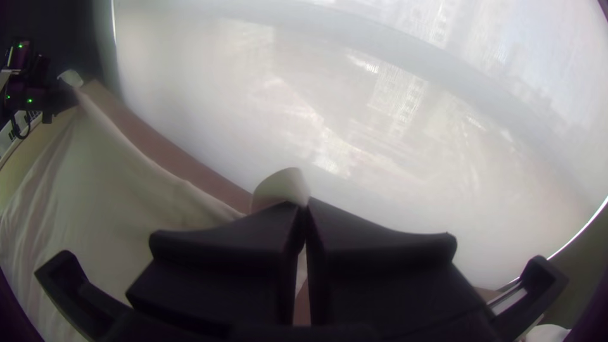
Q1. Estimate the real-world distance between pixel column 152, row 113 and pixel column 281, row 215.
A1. 0.870 m.

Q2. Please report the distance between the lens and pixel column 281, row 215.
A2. 0.071 m.

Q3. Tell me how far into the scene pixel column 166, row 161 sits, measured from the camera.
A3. 0.265 m.

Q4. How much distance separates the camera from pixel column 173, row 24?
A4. 0.420 m.

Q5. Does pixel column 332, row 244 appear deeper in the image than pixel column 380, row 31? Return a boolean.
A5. False

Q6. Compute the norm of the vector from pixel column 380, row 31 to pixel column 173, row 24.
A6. 0.491 m.

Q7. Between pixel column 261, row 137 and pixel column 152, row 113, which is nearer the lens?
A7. Pixel column 261, row 137.

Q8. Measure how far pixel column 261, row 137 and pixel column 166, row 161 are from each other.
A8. 0.251 m.

